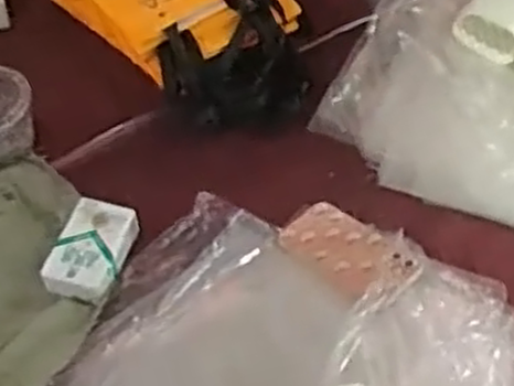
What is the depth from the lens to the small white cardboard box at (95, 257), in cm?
91.2
